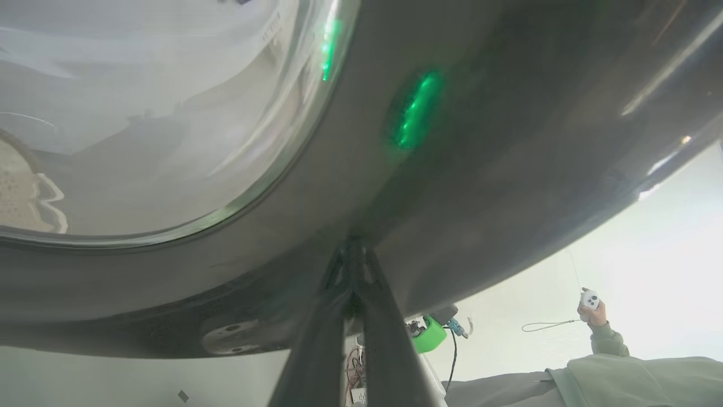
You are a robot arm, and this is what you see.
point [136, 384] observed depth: 43.6 cm
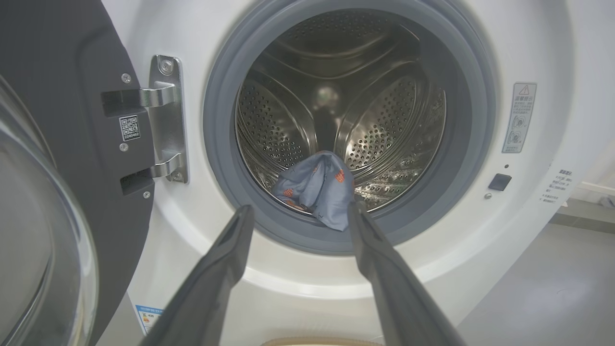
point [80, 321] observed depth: 11.5 cm
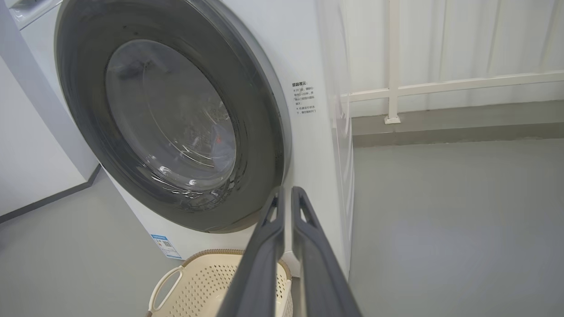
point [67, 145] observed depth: 125.6 cm
